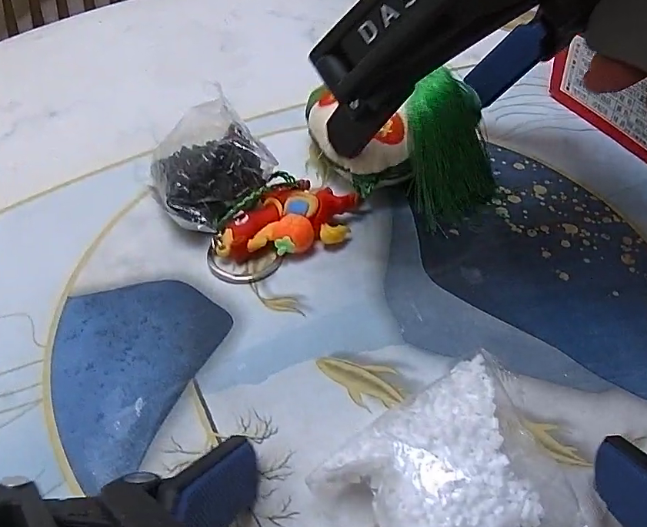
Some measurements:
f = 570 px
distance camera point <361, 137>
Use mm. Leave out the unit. 215
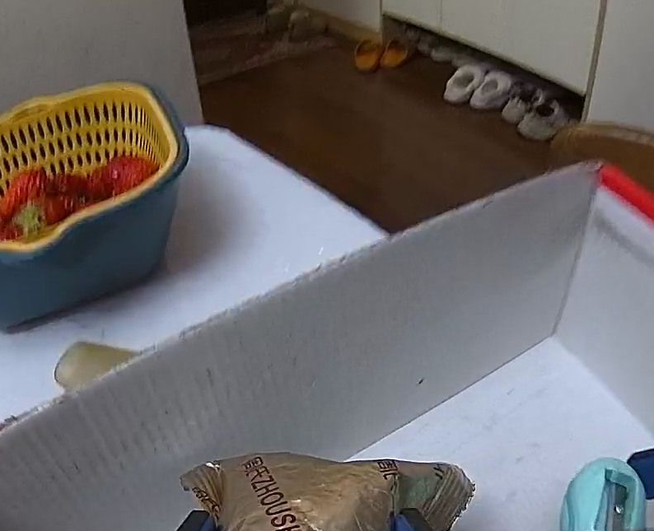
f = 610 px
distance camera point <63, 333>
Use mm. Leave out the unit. 336
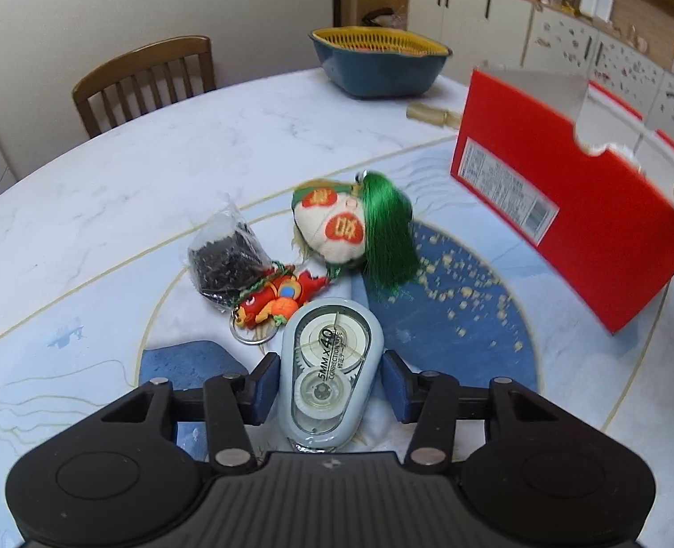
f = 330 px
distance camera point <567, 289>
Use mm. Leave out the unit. 215
